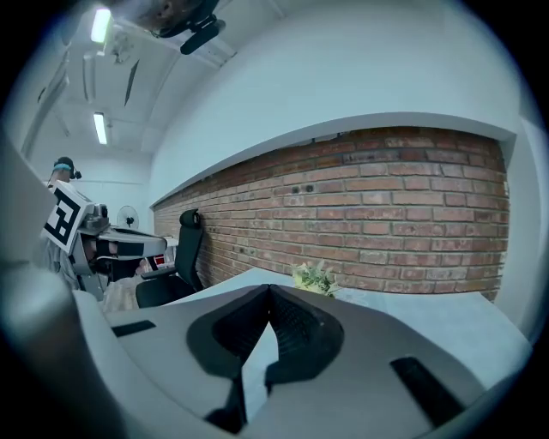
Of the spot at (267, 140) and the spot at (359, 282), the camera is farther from the spot at (267, 140).
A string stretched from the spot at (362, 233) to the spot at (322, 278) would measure 24.7 cm.
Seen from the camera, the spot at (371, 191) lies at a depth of 43.4 cm.
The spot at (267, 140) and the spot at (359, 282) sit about 74.6 cm from each other.
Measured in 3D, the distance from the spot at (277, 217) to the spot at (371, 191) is 44.8 cm.
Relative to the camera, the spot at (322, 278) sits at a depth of 39.8 cm.
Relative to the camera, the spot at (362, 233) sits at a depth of 45.8 cm.
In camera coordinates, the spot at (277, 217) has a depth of 67.7 cm.
